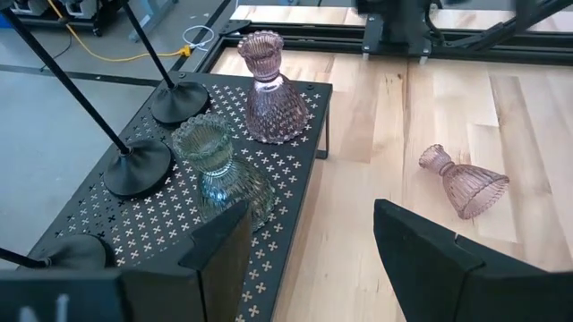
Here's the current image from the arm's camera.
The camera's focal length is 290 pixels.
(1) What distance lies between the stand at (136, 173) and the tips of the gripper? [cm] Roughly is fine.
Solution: 22
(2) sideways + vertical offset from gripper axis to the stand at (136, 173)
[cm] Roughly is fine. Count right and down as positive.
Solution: [-15, 4]
